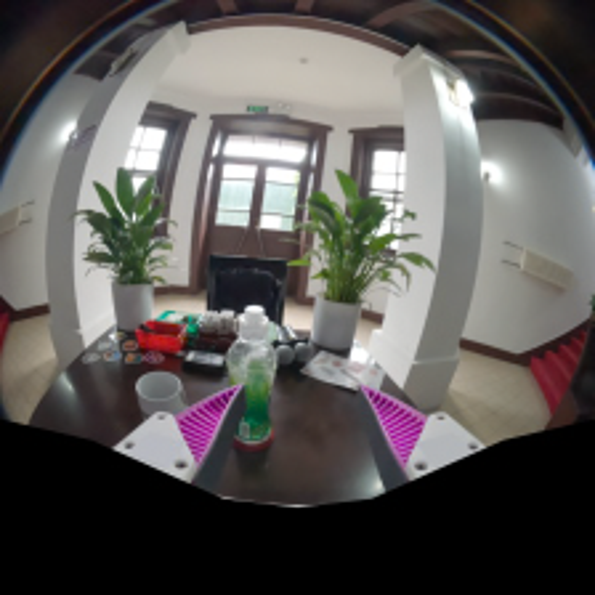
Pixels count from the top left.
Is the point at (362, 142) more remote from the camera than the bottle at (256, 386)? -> Yes
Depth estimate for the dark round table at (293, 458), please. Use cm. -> About 31.5 centimetres from the camera.
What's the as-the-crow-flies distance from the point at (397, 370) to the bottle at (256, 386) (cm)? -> Just about 132.3 centimetres.
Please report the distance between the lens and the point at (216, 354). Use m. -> About 0.576 metres from the camera.
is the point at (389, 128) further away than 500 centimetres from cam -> No
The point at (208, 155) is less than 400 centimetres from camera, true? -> Yes
